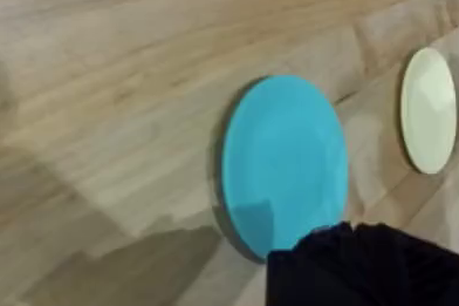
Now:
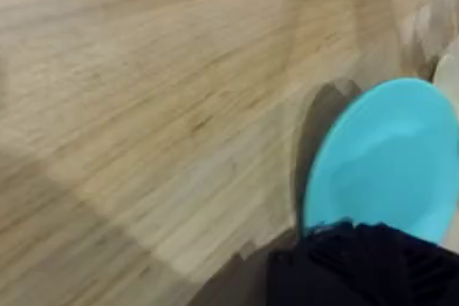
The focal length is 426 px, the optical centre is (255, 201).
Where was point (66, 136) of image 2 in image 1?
[8, 96]
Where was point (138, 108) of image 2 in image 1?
[67, 81]
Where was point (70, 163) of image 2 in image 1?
[11, 114]
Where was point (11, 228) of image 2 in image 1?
out of view
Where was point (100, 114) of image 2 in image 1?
[34, 83]
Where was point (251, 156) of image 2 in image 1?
[174, 123]
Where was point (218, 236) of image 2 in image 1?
[140, 180]
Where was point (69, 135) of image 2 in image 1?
[10, 95]
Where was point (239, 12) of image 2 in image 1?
[163, 13]
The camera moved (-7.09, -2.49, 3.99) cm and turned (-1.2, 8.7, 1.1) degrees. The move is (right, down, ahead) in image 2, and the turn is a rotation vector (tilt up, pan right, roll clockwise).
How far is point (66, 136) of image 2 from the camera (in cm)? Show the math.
Match in image 1: (8, 96)
Lens distortion: small
With the camera's turn undone = (8, 96) rotated by (1.2, -8.7, -1.1) degrees = (-92, 80)
Disparity in x = -92 - 66 = -158 px
Pixels from centre = -92 - 255 = -347 px
Depth = (focal length * move right - pixels from centre * move ahead) / disparity = (426 * (-7.09) - (-347) * 3.99) / (-158) = (-3020.34 - (-1384.53)) / (-158) = -1635.81 / (-158) = 10.4 cm
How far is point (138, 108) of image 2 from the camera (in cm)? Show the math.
Match in image 1: (67, 81)
Lens distortion: small
With the camera's turn undone = (67, 81) rotated by (1.2, -8.7, -1.1) degrees = (-21, 65)
Disparity in x = -21 - 138 = -159 px
Pixels from centre = -21 - 255 = -276 px
Depth = (focal length * move right - pixels from centre * move ahead) / disparity = (426 * (-7.09) - (-276) * 3.99) / (-159) = (-3020.34 - (-1101.24)) / (-159) = -1919.1 / (-159) = 12.1 cm
